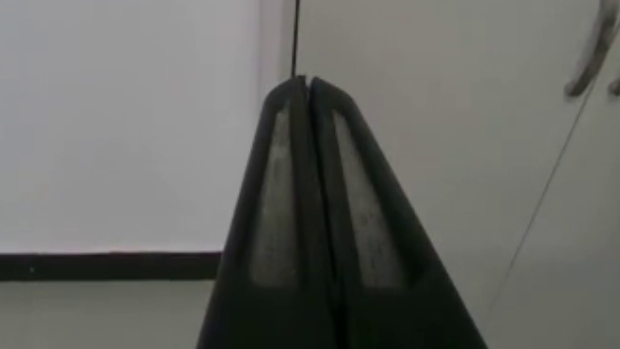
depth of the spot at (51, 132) 80.3 centimetres
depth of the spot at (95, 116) 79.2 centimetres
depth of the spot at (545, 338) 77.8 centimetres
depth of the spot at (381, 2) 42.2 centimetres
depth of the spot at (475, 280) 67.5 centimetres
